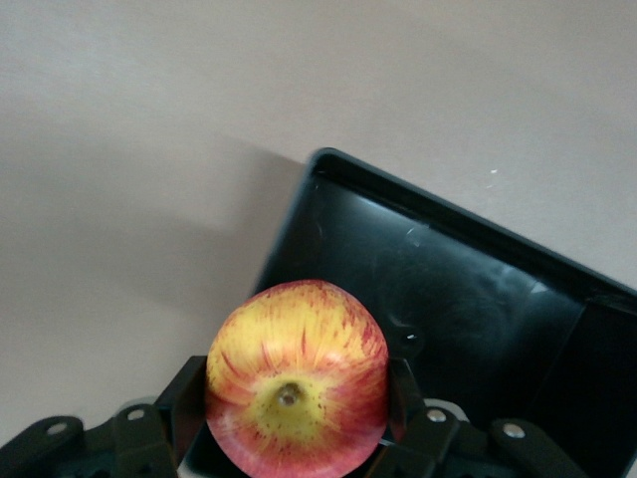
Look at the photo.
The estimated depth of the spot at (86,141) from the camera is 12.5 inches.
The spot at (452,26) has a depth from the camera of 12.8 inches.
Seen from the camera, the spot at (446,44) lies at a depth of 12.9 inches.
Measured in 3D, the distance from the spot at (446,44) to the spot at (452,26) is 0.6 inches.
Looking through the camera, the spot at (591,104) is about 13.6 inches away.
